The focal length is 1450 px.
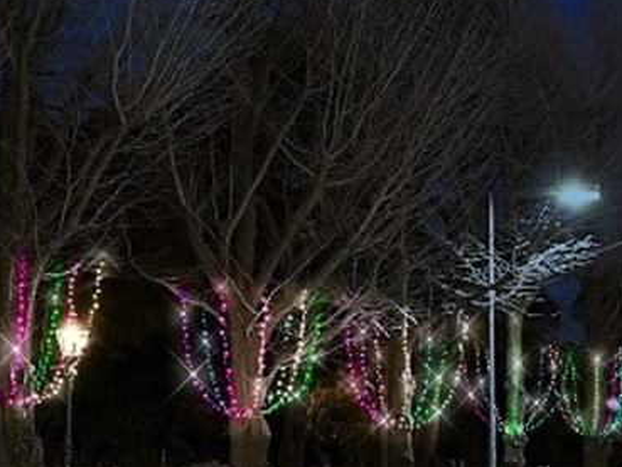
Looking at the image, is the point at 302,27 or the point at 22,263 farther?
the point at 302,27

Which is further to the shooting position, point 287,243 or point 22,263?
point 287,243

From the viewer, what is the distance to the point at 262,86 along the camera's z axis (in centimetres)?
2862

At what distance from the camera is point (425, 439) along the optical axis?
156ft

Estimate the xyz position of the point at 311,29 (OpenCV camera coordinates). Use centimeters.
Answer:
(0, -391, 2792)

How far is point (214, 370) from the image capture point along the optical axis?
43.4m

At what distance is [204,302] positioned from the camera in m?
30.5

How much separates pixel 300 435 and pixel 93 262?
19158 mm

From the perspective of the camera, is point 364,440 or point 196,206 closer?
point 196,206

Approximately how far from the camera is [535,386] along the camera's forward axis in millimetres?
58827

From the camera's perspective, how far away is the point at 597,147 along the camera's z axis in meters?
37.9

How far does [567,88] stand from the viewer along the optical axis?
124 ft

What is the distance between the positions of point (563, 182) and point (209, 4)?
601 inches

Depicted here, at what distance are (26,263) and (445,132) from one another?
10.3m

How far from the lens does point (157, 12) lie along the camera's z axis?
2273 cm

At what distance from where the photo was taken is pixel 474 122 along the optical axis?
101 feet

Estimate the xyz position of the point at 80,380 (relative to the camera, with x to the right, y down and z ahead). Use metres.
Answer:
(-6.89, 4.38, 42.92)

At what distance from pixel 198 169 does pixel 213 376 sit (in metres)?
10.8

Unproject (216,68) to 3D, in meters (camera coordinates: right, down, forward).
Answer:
(-1.66, -2.91, 25.55)

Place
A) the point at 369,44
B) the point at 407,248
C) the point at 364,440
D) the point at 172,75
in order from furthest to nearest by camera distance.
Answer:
the point at 364,440, the point at 407,248, the point at 369,44, the point at 172,75

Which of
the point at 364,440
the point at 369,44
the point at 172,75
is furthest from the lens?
the point at 364,440

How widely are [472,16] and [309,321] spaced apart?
774 cm

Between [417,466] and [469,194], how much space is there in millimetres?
13990
